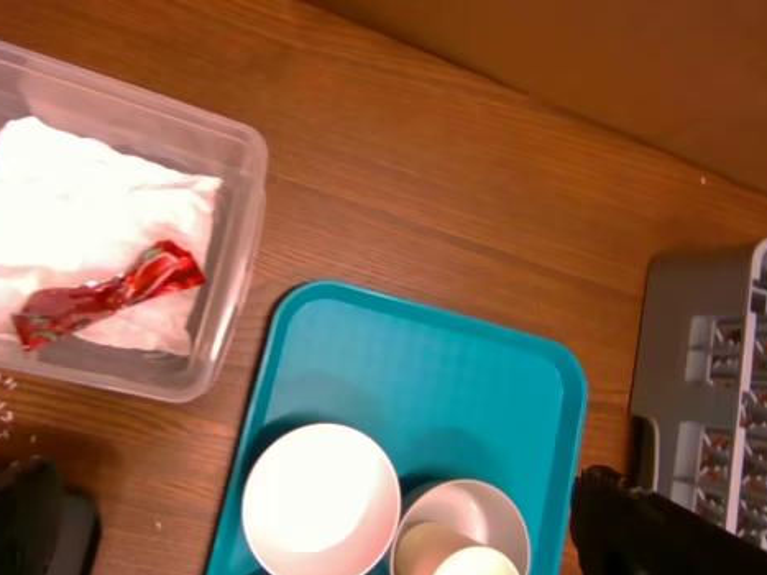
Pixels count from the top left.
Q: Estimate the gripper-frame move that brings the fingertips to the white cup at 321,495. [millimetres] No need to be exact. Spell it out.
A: One millimetre to the right, two hundred fifty-two millimetres down, two hundred thirty-eight millimetres forward
